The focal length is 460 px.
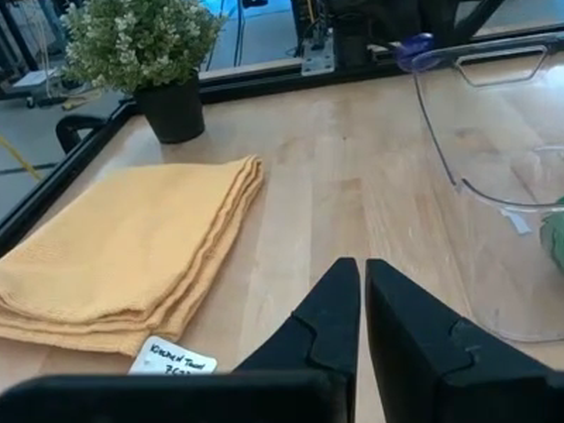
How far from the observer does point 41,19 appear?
370.9cm

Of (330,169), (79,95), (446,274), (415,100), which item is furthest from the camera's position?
(79,95)

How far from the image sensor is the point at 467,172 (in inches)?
16.39

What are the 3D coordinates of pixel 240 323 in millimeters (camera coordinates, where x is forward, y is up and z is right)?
(324, -78, -28)

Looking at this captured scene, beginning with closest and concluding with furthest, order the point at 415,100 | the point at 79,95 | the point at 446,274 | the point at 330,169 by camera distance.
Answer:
the point at 446,274 → the point at 330,169 → the point at 415,100 → the point at 79,95

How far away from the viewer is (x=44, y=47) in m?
3.75

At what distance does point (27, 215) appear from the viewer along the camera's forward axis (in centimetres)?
50.4

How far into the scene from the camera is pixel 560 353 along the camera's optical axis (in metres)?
0.25

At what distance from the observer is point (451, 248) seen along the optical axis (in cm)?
33.7

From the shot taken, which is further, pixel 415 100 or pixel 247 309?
pixel 415 100

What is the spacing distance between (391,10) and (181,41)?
22.7 centimetres

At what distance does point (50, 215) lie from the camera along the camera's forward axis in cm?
51.3

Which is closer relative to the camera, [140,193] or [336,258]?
[336,258]

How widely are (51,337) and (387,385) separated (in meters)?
0.31

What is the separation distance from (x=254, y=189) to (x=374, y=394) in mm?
248

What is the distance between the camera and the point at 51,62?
380.7 centimetres

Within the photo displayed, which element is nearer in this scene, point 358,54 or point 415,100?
point 415,100

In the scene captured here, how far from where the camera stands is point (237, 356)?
0.988 ft

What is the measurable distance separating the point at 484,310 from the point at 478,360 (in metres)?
0.25

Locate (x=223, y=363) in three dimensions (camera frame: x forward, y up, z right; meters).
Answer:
(0.300, -0.097, -0.037)

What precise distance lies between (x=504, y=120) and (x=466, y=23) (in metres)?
0.22

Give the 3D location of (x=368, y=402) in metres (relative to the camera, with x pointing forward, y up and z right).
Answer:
(0.253, -0.107, 0.049)

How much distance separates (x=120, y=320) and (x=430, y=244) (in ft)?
0.76
